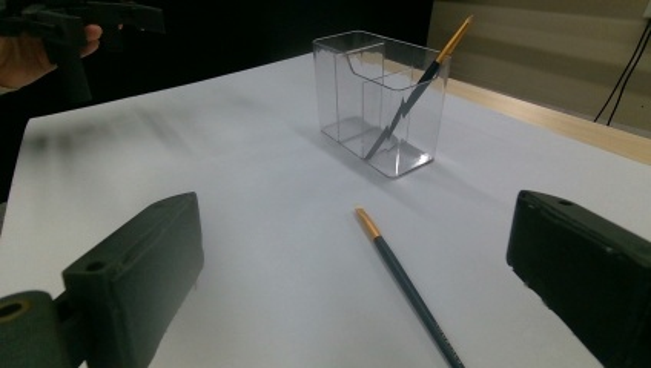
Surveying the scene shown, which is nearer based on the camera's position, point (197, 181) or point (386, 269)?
point (386, 269)

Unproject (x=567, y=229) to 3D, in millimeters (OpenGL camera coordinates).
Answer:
(52, -10, -72)

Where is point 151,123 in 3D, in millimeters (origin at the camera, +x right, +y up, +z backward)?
(-227, 79, -434)

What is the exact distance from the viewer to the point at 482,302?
199 millimetres

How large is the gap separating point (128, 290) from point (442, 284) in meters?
0.196

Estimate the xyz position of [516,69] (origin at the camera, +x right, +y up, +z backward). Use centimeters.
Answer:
(78.2, 46.5, -135.3)

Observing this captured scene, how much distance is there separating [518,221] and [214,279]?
196 millimetres

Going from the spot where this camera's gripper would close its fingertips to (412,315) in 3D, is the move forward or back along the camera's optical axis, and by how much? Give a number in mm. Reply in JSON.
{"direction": "forward", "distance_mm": 83}

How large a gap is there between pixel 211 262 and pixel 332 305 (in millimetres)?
94

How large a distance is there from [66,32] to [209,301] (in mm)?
252

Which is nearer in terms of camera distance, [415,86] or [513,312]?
[513,312]

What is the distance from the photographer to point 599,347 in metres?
0.068

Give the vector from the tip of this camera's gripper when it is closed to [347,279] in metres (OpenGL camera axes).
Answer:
(0.006, -0.057, -0.107)

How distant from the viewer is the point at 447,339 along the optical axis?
182 mm

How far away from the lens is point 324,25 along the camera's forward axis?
108.7cm

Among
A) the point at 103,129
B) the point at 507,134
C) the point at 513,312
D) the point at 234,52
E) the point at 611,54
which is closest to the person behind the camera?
the point at 513,312

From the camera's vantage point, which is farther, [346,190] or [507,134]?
[507,134]

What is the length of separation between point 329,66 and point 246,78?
274 millimetres

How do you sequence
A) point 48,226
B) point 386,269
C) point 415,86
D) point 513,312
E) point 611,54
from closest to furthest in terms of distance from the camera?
point 513,312, point 386,269, point 415,86, point 48,226, point 611,54

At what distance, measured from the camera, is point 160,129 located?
418 mm

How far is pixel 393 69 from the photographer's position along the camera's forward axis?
32.1 centimetres

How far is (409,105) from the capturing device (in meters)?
0.265

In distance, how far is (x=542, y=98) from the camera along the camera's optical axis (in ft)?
4.323

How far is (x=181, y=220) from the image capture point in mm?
73

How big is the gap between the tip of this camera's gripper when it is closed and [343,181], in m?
0.195

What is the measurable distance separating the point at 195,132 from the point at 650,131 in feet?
4.685

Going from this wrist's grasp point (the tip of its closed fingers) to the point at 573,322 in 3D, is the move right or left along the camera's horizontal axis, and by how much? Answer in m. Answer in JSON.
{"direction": "right", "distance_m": 0.046}
